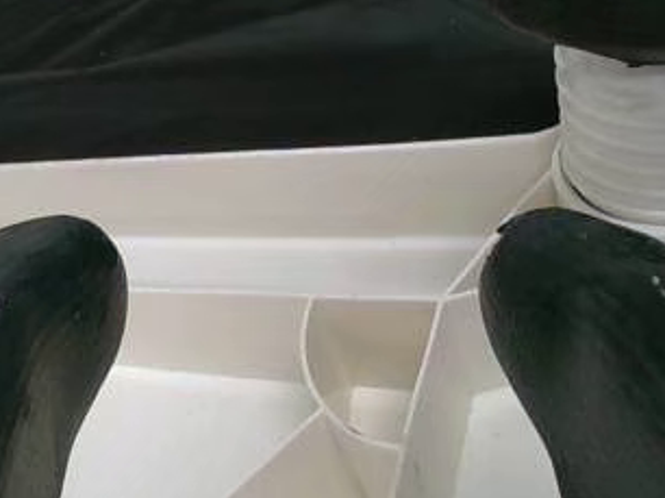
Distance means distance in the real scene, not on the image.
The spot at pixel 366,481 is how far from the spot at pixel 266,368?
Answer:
The distance separating the spot at pixel 266,368 and the spot at pixel 366,481 is roughly 1.7 inches.
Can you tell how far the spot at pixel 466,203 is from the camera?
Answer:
The distance between the lens and the spot at pixel 466,203 is 9.4 inches.
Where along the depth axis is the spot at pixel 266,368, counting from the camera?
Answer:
The depth of the spot at pixel 266,368 is 8.8 inches.
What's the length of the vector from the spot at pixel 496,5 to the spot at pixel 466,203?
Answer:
The direct distance between the spot at pixel 496,5 and the spot at pixel 466,203 works out to 2.5 inches.
